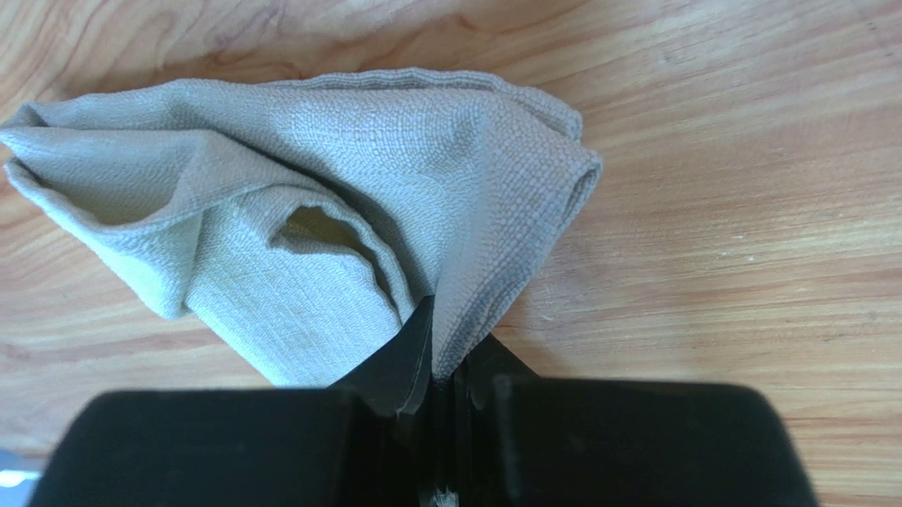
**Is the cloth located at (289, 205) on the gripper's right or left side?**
Left

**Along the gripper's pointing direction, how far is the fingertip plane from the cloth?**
0.01 meters

